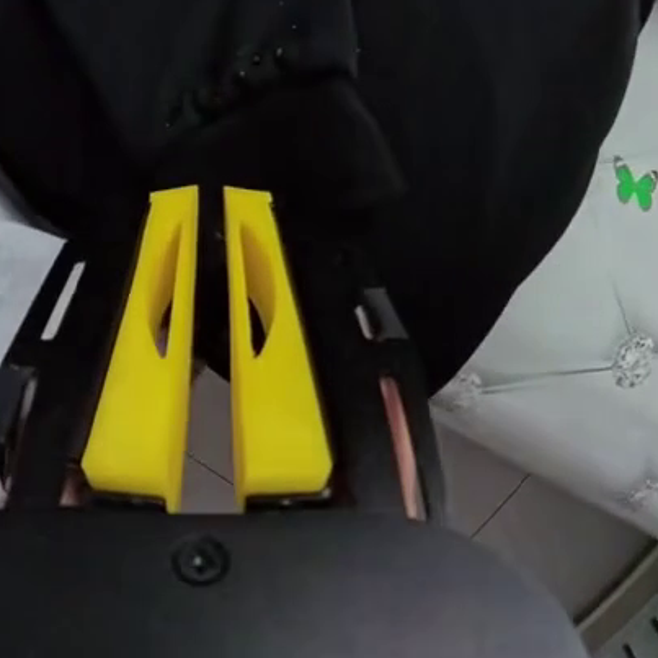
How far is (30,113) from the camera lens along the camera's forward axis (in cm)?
20.9

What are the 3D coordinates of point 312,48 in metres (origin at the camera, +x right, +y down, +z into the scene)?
(-0.001, -0.140, 0.205)

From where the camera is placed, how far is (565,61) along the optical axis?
0.696 ft

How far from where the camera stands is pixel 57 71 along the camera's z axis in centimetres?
19.9

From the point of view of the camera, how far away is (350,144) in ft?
0.715

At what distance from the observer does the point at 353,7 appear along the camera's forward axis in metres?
0.202

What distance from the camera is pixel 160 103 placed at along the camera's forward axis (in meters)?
0.203

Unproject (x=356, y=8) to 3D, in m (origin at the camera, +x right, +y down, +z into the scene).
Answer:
(0.024, -0.161, 0.203)

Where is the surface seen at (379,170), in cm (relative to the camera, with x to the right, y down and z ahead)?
(2.8, -7.7, 22.3)

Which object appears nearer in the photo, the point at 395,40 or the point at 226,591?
the point at 226,591

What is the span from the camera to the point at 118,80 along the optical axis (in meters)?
0.196

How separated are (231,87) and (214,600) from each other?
8.66 inches

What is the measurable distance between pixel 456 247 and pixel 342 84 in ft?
0.329

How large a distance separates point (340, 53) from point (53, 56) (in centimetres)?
16.8

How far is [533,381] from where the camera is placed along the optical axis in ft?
0.886

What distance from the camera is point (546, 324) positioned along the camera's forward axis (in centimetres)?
25.8

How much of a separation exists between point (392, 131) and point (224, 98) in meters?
0.088

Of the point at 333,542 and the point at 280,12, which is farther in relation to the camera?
the point at 280,12

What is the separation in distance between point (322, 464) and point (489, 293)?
0.193 m

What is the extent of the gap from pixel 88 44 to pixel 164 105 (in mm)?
60

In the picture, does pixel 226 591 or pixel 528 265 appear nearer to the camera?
pixel 226 591
